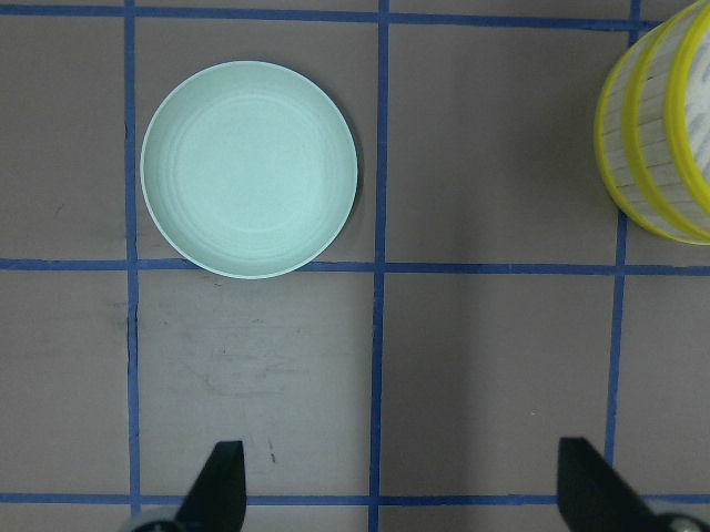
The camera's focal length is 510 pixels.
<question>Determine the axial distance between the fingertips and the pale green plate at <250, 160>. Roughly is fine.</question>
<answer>~35 centimeters</answer>
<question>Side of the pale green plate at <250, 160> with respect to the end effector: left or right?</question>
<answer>left</answer>
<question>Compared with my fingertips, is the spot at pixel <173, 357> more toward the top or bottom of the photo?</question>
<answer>top</answer>
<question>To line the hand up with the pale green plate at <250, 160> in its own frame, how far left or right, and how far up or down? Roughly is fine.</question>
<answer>left: 12 centimeters, then up: 12 centimeters</answer>
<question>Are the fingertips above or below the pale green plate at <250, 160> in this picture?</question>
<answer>below</answer>
